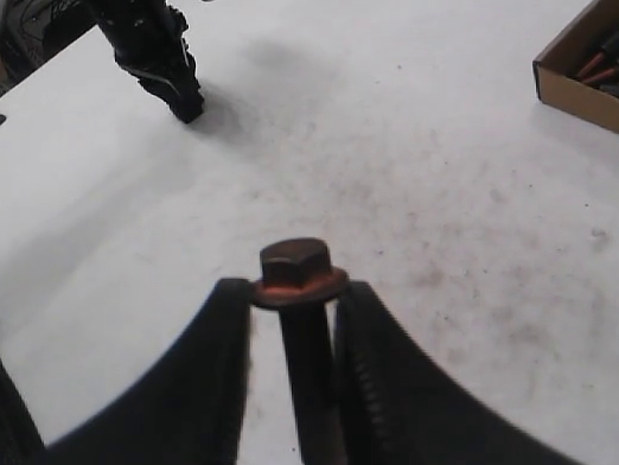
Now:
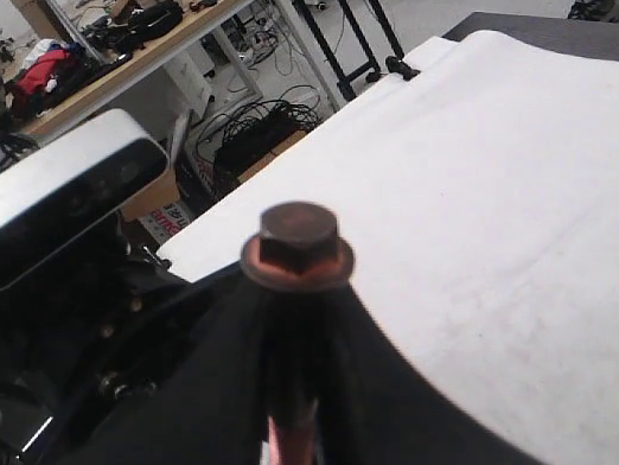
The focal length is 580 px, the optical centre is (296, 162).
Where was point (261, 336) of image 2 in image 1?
on the gripper
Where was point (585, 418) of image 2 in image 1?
[337, 179]
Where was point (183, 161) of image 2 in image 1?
[7, 38]
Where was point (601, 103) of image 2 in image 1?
out of view
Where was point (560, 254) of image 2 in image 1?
[334, 77]
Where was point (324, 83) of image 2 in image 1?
out of view
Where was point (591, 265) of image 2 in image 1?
[353, 82]
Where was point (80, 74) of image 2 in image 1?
out of view
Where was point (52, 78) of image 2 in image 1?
out of view
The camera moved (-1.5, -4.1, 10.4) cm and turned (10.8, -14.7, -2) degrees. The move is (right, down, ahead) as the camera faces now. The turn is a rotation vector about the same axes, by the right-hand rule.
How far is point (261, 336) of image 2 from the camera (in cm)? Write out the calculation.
Match in image 1: it moves with the camera, so can't triangulate
Depth ≈ 9.5 cm
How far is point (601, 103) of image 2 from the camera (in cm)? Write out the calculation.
Match in image 1: out of view, so can't triangulate
Depth ≈ 52.9 cm
